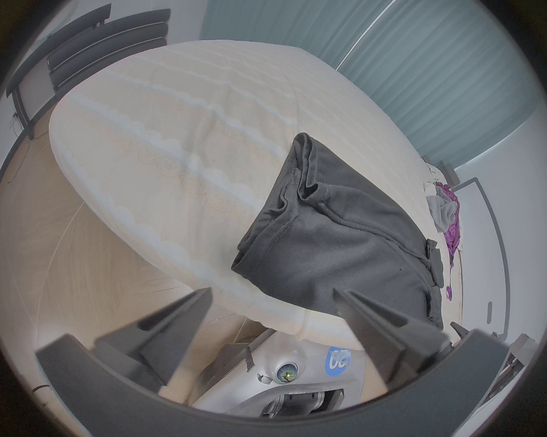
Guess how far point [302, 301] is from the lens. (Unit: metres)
That's 0.128 m.
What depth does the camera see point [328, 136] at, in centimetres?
Estimated at 23.7 cm.
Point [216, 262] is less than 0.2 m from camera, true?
yes
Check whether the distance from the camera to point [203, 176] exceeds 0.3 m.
no
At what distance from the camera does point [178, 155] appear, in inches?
Around 4.7 in.
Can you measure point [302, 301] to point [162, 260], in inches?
About 5.1 in.
